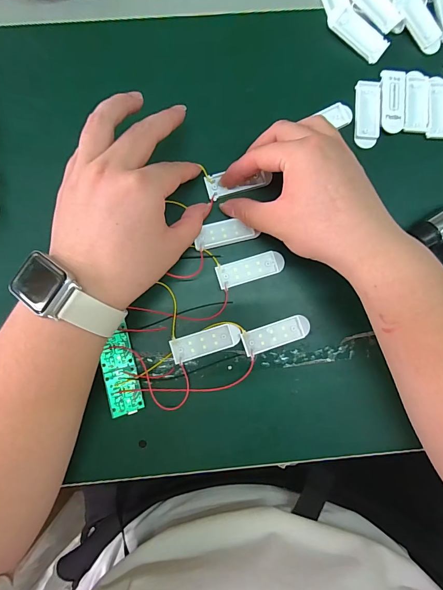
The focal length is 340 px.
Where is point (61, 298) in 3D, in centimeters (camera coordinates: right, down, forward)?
(-9.6, 0.2, 20.3)

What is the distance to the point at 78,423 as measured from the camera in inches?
10.14

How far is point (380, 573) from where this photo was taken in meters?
0.275

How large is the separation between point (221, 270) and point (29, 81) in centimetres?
23.5

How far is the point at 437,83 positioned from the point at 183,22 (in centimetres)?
23.3

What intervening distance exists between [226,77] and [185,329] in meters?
0.224

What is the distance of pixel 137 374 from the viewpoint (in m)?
0.277

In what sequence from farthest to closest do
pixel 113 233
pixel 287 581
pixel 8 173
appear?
pixel 8 173
pixel 287 581
pixel 113 233

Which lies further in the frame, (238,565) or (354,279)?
(238,565)

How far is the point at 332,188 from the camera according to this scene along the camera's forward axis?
0.217 metres

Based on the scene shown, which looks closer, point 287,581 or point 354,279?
point 354,279

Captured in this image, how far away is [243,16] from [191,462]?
39.2 cm

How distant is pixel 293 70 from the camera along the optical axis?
298mm

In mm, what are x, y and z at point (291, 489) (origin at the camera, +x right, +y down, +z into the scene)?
(72, 200, 349)

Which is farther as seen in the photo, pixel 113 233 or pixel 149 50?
pixel 149 50

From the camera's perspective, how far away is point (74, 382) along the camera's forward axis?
0.227 metres

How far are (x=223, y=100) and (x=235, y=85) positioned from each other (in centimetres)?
1.8

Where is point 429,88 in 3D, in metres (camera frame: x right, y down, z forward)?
(0.185, -0.184, 0.298)

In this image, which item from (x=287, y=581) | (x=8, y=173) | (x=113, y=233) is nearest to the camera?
(x=113, y=233)

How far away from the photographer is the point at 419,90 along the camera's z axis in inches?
11.75

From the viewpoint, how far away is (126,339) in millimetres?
278

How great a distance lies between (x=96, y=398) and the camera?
26.1 cm

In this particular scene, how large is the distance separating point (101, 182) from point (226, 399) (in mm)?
191
